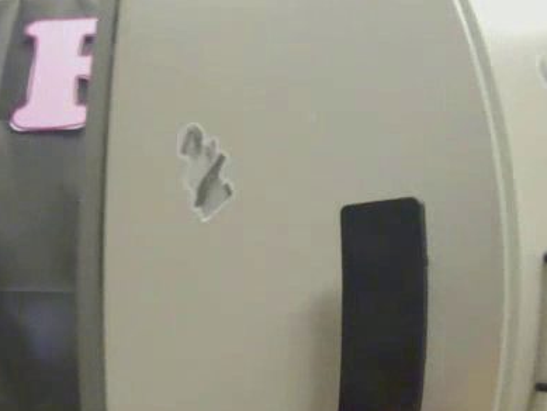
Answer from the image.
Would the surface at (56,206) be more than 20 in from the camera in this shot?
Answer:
yep
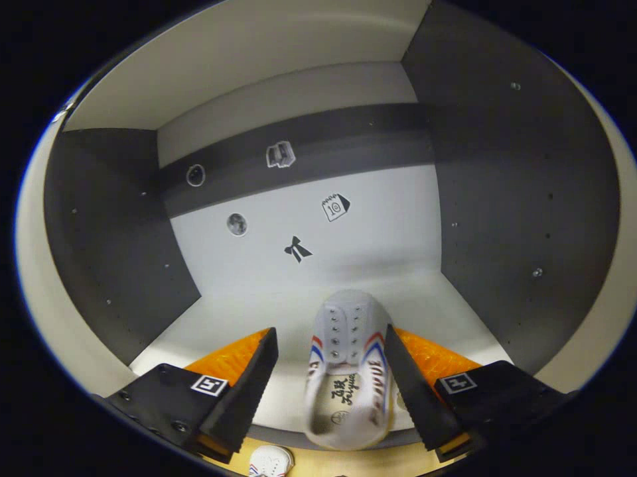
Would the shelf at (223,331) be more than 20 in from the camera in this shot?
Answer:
nope
